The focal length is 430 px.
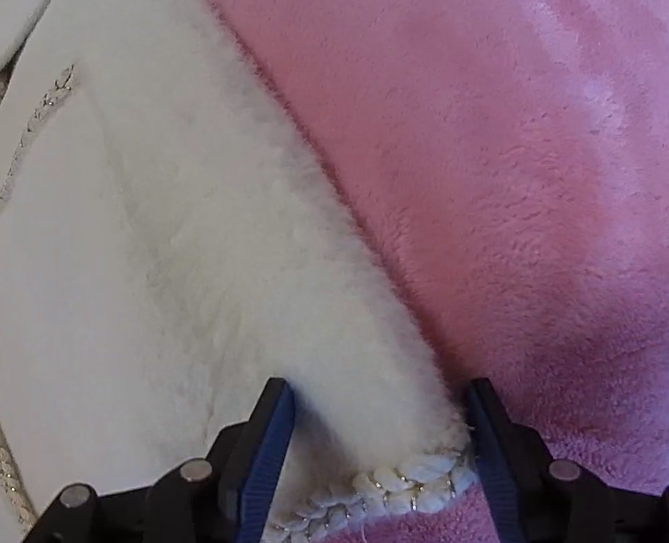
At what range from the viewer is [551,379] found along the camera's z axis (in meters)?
0.10

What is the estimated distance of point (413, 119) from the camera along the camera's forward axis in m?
0.11

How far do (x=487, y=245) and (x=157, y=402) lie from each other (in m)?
0.12

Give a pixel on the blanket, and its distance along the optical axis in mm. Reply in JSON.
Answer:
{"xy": [619, 112], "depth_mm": 86}

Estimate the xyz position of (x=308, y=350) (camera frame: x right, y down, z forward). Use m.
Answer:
(-0.007, 0.022, 0.119)

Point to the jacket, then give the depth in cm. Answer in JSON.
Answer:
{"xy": [152, 230], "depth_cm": 13.8}

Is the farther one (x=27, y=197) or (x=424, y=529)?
(x=27, y=197)

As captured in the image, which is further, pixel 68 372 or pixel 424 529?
pixel 68 372

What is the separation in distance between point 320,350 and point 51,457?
16.6 cm

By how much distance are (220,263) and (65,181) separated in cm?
9.7

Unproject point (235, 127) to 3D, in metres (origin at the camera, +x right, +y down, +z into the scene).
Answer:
(-0.032, -0.046, 0.128)

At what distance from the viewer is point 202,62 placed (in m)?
0.13

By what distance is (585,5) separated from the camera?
0.290 feet

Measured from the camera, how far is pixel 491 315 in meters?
0.10

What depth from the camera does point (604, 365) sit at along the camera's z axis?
0.09m

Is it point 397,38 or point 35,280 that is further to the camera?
point 35,280

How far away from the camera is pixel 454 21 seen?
9.9cm

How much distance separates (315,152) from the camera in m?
0.12
